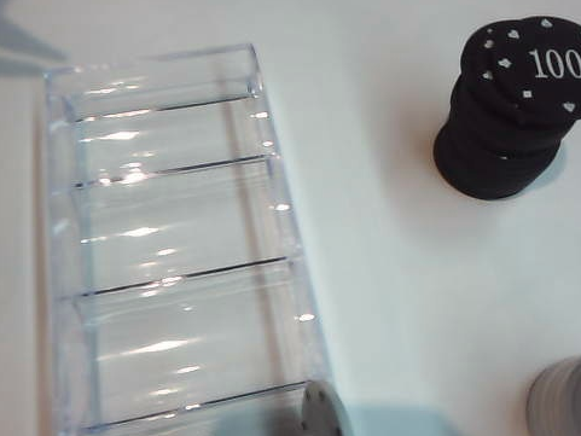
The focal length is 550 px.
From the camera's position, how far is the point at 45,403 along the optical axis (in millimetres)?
168

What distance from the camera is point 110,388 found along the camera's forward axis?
0.559 feet

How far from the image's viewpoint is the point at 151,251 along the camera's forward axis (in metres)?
0.191

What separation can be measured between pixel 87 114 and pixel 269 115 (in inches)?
2.79

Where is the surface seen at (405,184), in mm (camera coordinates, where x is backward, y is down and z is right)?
(-208, -13, 43)

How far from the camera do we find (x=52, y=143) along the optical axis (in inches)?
8.23

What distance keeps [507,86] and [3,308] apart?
173mm

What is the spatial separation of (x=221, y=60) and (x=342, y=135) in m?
0.061

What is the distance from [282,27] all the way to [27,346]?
161 millimetres

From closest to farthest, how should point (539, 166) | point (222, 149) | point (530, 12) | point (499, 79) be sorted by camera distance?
point (499, 79) < point (539, 166) < point (222, 149) < point (530, 12)

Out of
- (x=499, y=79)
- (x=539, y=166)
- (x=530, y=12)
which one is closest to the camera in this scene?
(x=499, y=79)

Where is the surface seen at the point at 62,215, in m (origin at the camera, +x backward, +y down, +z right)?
(-0.196, -0.001, -0.081)

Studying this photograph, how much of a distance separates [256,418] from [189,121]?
0.374 feet

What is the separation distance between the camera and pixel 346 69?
231mm

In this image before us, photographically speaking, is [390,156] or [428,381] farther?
[390,156]

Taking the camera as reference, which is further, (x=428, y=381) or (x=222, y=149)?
(x=222, y=149)

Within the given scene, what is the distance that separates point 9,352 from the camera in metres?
0.175

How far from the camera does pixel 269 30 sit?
0.239 metres

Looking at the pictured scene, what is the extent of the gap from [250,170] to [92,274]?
0.067 meters

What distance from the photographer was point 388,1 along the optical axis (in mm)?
249

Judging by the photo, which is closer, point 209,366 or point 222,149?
point 209,366

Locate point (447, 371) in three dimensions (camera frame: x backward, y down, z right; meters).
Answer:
(-0.177, 0.050, 0.051)

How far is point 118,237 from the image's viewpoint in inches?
7.59
